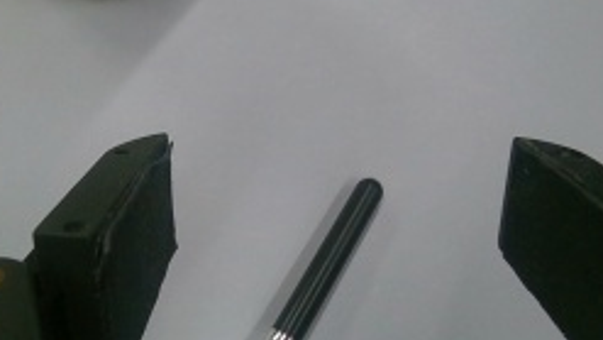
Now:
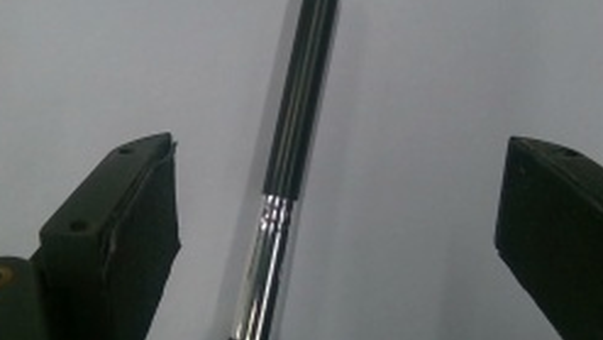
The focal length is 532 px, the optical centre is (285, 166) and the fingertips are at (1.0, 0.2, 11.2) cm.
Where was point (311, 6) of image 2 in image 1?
[357, 199]
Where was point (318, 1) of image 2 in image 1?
[364, 196]
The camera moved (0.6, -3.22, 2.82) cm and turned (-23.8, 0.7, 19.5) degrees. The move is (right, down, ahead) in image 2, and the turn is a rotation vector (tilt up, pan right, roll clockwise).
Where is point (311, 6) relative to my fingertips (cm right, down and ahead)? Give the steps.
In image 1: (357, 199)
Lens distortion: small
Corrected for the turn = (357, 199) rotated by (23.8, -0.7, -19.5) degrees = (323, -53)
Parallax in y = -53 - 6 = -59 px
Pixels from centre = -53 - 166 = -219 px
Depth = (focal length · move down - pixels from centre · move ahead) / parallax = (532 · (-3.22) - (-219) · 2.82) / (-59) = (-1713.04 - (-617.58)) / (-59) = -1095.46 / (-59) = 18.6 cm
Right of the camera = (x - centre x) · depth / focal length = (311 - 285) · 18.6 / 532 = 0.9 cm
Down from the camera = (y - centre y) · depth / focal length = (6 - 166) · 18.6 / 532 = -5.6 cm
From the fingertips = (right, down, depth) - fingertips = (0.9, -5.6, 18.6) - (1.0, 0.2, 11.2) = (-0.1, -5.8, 7.4) cm
Between the fingers? no
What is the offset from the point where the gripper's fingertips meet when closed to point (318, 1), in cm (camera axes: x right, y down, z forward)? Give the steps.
In image 1: (364, 196)
Lens distortion: small
Corrected for the turn = (364, 196) rotated by (23.8, -0.7, -19.5) degrees = (329, -59)
Parallax in y = -59 - 1 = -60 px
Pixels from centre = -59 - 166 = -225 px
Depth = (focal length · move down - pixels from centre · move ahead) / parallax = (532 · (-3.22) - (-225) · 2.82) / (-60) = (-1713.04 - (-634.5)) / (-60) = -1078.54 / (-60) = 18.0 cm
Right of the camera = (x - centre x) · depth / focal length = (318 - 285) · 18.0 / 532 = 1.1 cm
Down from the camera = (y - centre y) · depth / focal length = (1 - 166) · 18.0 / 532 = -5.6 cm
From the fingertips = (right, down, depth) - fingertips = (1.1, -5.6, 18.0) - (1.0, 0.2, 11.2) = (0.1, -5.8, 6.8) cm
Between the fingers? no
